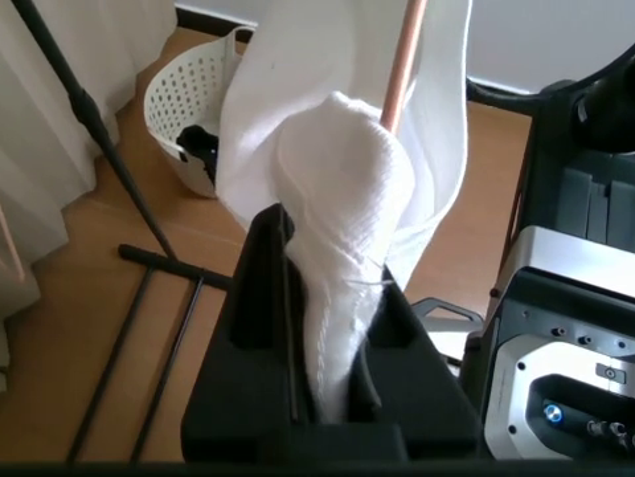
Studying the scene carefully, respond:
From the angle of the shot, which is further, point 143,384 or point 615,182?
point 143,384

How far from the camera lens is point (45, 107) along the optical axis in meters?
1.013

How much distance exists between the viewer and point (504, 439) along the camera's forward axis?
43.1 cm

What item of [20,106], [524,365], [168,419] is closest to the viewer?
[524,365]

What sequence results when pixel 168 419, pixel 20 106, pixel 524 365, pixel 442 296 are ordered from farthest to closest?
pixel 442 296 → pixel 168 419 → pixel 20 106 → pixel 524 365

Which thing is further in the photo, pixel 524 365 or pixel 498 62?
pixel 498 62

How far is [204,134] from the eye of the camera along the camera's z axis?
3.546 ft

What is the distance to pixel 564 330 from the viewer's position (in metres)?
0.490

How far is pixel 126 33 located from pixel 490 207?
4.367 feet

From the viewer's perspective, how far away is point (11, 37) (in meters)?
0.839

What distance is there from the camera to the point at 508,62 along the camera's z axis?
1533 mm

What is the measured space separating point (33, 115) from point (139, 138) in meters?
0.520

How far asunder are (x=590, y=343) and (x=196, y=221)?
45.07 inches

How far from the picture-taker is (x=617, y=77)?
1.627 feet

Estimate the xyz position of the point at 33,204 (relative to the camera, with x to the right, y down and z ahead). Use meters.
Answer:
(-0.764, -0.091, 1.081)

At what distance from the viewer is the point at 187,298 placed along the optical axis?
128.3 centimetres

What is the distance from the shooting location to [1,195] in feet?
3.074

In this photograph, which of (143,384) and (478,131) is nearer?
(143,384)

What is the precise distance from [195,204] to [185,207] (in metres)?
0.032

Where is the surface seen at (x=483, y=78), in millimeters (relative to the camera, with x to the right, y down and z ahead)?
(590, -574, 1615)

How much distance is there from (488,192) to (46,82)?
139.2 centimetres

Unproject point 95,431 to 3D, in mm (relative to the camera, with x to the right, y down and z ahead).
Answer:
(-608, 530, 1118)

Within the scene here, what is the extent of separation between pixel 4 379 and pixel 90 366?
0.232 metres
